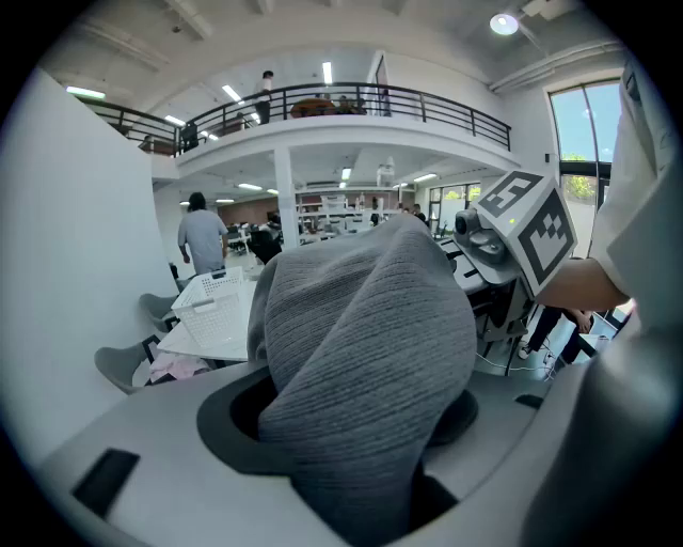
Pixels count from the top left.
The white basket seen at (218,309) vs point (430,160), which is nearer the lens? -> white basket seen at (218,309)
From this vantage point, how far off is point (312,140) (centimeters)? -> 219.6
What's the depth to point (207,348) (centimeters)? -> 49.4
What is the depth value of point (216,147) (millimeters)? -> 2011
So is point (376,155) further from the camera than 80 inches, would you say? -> yes
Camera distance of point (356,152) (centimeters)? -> 291.4
